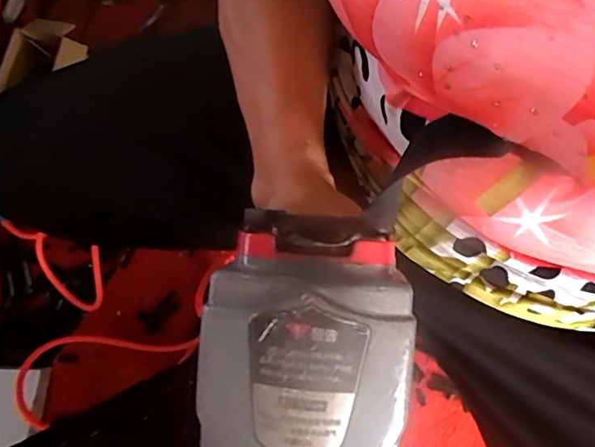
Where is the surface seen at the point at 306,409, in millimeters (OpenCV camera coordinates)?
(4, 48, 143)

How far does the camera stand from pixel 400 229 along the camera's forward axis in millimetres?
322

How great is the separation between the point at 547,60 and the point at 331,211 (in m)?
0.127

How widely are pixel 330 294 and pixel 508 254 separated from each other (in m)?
0.179

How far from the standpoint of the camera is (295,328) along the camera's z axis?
0.464ft

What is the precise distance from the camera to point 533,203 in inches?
9.36

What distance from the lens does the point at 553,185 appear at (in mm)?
233

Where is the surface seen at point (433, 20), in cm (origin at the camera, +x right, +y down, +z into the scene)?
(5.6, -8.2, 18.9)

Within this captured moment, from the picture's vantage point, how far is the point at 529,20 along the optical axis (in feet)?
0.530

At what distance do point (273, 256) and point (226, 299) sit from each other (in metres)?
0.017

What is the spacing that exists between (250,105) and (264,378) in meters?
0.196

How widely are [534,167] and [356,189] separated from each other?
0.435 feet

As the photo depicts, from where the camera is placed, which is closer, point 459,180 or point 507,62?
point 507,62

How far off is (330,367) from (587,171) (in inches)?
5.11

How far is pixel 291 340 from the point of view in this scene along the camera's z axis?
0.142 m

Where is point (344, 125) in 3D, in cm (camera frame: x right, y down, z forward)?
(3.3, -6.7, 33.0)

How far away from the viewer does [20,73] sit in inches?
33.23

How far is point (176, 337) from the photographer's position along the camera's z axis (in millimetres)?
817

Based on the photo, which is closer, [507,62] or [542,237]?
[507,62]

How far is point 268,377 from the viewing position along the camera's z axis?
0.471 feet
